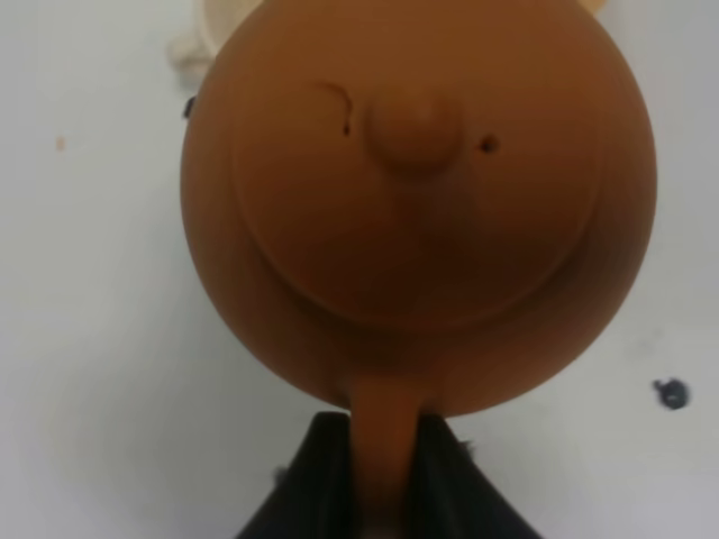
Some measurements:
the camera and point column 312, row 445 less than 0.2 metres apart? yep
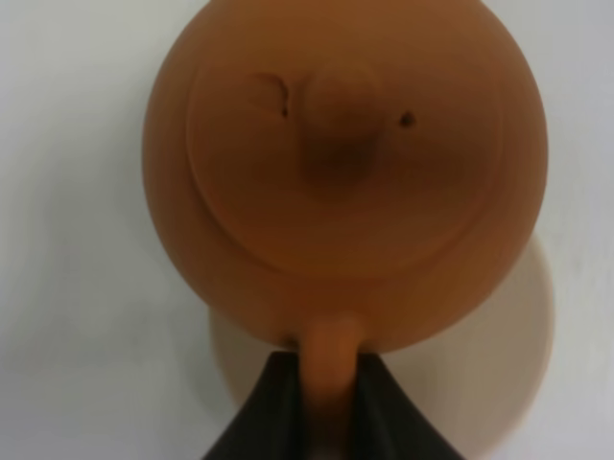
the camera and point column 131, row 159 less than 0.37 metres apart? yep
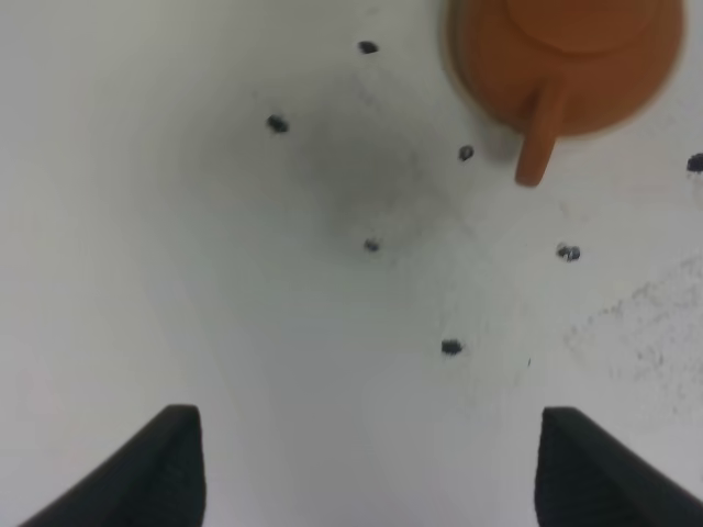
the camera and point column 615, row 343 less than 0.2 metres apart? nope
